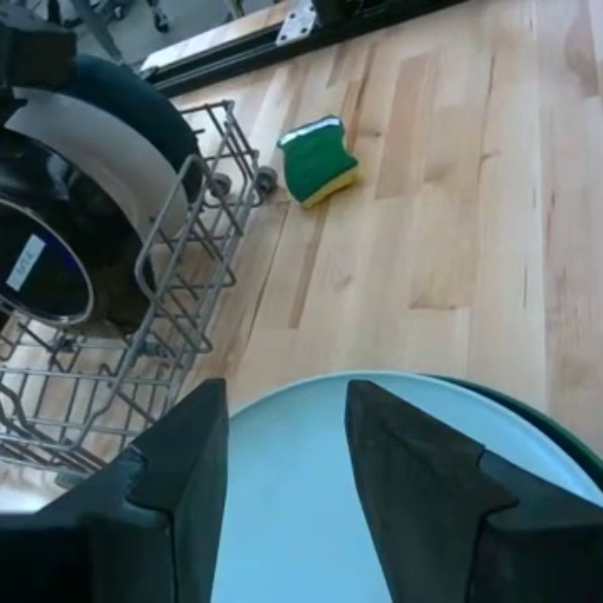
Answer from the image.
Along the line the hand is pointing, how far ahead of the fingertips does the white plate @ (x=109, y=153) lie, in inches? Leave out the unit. 13.1
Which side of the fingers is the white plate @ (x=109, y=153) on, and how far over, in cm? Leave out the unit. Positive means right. -11.0
